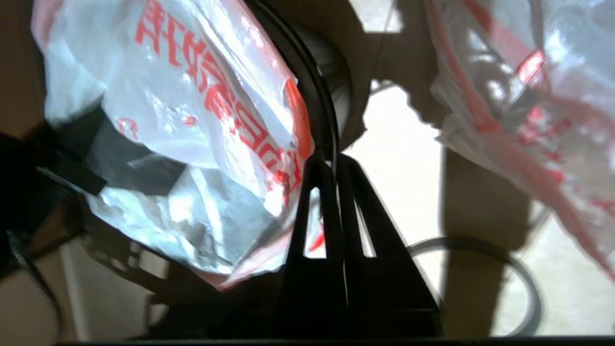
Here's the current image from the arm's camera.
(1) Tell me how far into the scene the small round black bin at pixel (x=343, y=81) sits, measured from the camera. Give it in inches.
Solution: Depth: 18.0 inches.
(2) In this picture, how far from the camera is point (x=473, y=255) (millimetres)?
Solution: Maybe 506 millimetres.
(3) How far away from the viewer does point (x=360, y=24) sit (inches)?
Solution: It's roughly 16.9 inches from the lens.
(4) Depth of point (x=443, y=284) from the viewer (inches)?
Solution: Close to 21.5 inches.
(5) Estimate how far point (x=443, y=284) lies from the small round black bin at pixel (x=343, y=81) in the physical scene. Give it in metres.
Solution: Best guess: 0.393 metres.
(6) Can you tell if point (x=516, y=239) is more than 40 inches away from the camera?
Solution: No.
